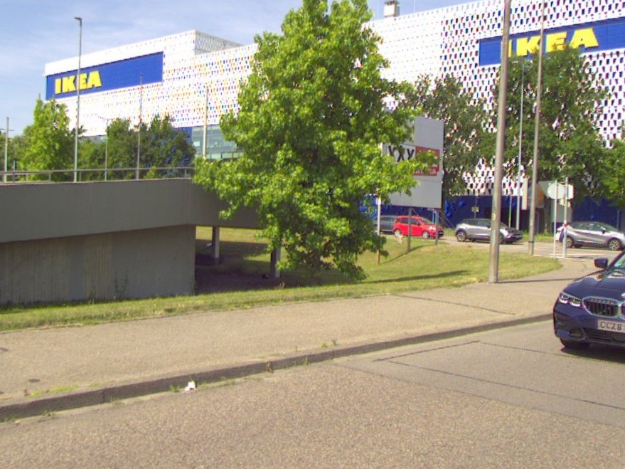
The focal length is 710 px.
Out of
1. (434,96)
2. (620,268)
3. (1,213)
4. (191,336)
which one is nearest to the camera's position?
(191,336)

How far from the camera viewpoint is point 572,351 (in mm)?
8825

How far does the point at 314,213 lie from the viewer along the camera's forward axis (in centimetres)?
1874

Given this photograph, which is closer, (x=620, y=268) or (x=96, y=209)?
(x=620, y=268)

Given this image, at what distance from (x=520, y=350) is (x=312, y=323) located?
101 inches

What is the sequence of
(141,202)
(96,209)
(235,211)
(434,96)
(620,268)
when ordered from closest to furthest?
(620,268)
(96,209)
(141,202)
(235,211)
(434,96)

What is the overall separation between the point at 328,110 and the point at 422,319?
9.74 metres

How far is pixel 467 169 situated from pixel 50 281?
215 ft

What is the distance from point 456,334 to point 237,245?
32.4 metres

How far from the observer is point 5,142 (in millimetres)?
69435

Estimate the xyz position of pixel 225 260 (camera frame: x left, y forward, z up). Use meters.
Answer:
(4.83, 38.48, -1.36)

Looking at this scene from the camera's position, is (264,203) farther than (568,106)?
No

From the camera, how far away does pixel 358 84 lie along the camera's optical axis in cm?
1888

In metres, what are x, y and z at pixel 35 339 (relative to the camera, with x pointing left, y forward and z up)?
(2.94, 7.20, -1.08)

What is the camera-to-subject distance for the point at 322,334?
863cm

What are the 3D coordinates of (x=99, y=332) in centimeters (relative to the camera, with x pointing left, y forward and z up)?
(245, 786, -109)

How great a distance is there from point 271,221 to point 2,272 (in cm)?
697

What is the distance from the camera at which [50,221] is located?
16207 millimetres

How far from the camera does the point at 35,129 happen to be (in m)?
59.9

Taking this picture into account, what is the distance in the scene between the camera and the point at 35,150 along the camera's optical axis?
59.4 m

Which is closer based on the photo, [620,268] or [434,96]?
[620,268]

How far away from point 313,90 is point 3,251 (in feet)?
27.7

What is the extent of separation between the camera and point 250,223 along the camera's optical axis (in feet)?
71.2
